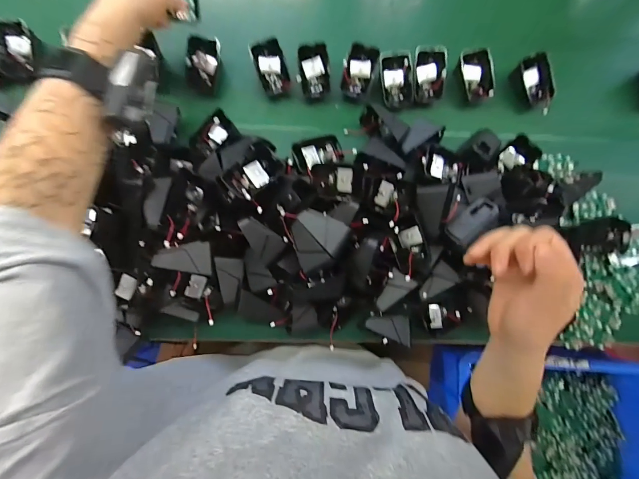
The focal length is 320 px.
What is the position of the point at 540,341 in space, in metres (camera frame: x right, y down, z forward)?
(0.190, 0.088, 0.279)

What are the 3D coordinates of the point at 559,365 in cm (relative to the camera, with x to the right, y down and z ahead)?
(42.8, 22.4, 57.7)

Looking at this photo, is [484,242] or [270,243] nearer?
[484,242]

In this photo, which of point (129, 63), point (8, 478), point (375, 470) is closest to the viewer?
point (8, 478)

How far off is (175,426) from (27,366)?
9.5cm

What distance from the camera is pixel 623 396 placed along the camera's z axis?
0.644 metres

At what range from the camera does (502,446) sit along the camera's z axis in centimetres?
28.8

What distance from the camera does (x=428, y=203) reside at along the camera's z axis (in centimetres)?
39.2

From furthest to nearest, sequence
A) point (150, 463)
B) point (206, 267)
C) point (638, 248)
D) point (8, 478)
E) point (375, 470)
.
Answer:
point (638, 248), point (206, 267), point (375, 470), point (150, 463), point (8, 478)

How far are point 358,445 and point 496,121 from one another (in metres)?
0.532

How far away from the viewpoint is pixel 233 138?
415 millimetres

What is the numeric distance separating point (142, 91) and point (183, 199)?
0.136 m

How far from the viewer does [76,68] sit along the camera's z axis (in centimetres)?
28.5

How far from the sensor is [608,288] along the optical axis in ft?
1.518

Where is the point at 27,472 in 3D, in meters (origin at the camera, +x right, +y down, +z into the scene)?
(-0.138, 0.110, 0.153)

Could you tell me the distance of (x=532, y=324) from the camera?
0.907 feet

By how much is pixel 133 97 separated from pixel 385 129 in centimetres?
30.5

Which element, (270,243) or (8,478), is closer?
(8,478)

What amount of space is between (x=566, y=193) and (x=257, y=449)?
1.580 feet

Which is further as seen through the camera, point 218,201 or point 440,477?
point 218,201

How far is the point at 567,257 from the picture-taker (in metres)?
0.262

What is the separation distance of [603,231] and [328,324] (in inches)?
15.73

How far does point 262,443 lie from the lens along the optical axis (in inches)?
9.04
